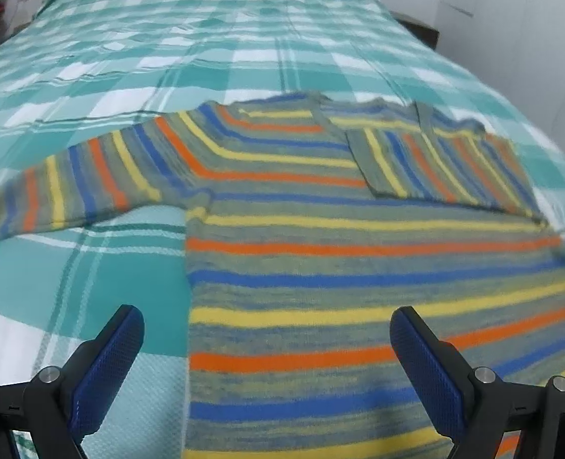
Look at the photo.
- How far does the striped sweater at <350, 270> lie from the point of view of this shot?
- Approximately 20.1 cm
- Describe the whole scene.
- A striped long-sleeved top is spread out on a checked green and white cloth, with one sleeve stretched out to the left and the other folded across its upper part. Its stripes are yellow, orange and blue on a greyish-green background. Two dark gripper fingers reach in from the bottom of the view.
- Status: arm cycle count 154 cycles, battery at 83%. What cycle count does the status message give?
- The arm cycle count is 154 cycles.
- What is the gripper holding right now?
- Nothing, it's empty.
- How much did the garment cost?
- Can't tell from the photo.
